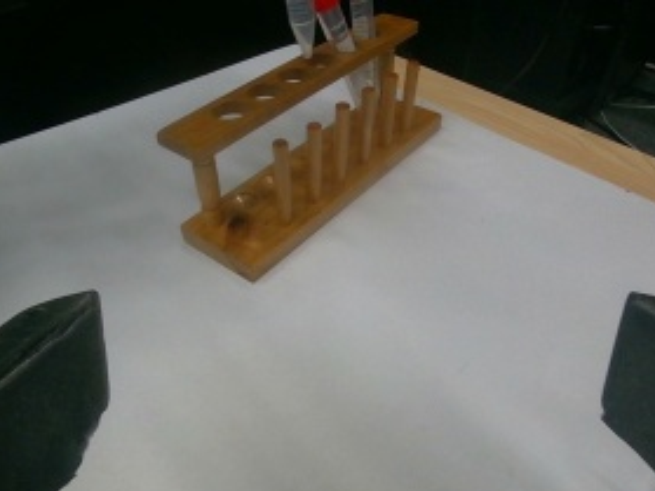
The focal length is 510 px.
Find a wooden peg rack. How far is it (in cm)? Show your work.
Location: (252, 224)
Edges: (269, 73), (342, 207)
Size in pixels = √((342 - 269)² + (207 - 73)²) = 153 px
Real size ≈ 10.2 cm
Depth = focal length × real size / size in pixels = 510 × 10.2 / 153 = 34.0 cm
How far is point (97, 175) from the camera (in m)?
0.420
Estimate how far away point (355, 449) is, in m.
0.242
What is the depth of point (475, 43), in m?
1.427
